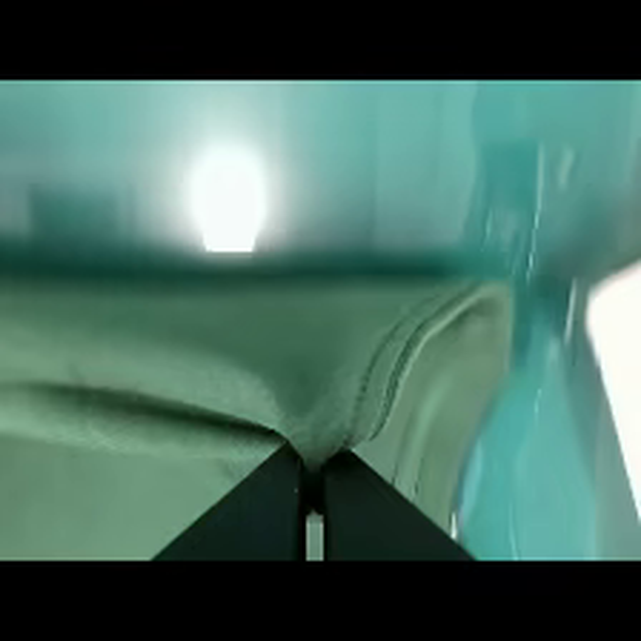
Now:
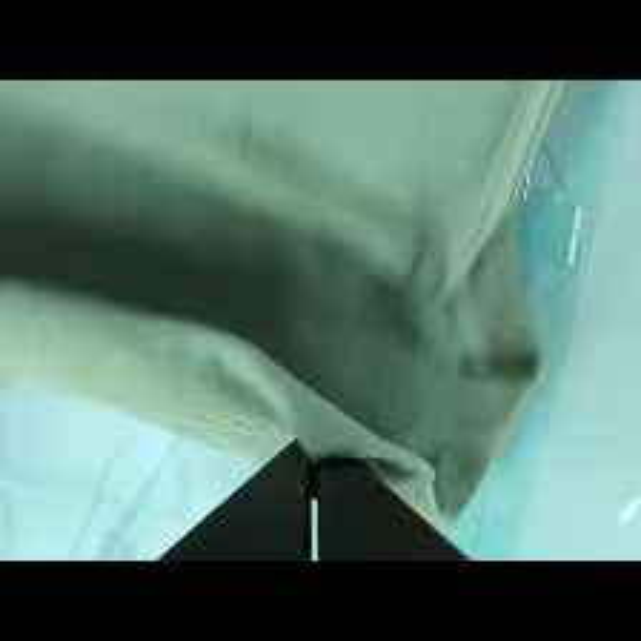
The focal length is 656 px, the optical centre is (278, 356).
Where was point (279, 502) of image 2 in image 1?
on the gripper
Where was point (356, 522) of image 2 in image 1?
on the gripper
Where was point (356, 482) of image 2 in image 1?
on the gripper
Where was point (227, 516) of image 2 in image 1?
on the gripper
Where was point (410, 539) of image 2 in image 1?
on the gripper
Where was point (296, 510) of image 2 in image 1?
on the gripper
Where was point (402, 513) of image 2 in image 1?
on the gripper
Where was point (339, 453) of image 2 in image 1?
on the gripper
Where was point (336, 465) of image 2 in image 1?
on the gripper
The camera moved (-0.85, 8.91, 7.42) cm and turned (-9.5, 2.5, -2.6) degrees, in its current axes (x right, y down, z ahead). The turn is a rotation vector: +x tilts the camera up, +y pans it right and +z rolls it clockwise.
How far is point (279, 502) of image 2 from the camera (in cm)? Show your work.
Same point in image 1: it moves with the camera, so can't triangulate
Estimated depth ≈ 12.5 cm
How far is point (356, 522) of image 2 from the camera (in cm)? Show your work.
Same point in image 1: it moves with the camera, so can't triangulate
Estimated depth ≈ 12.0 cm
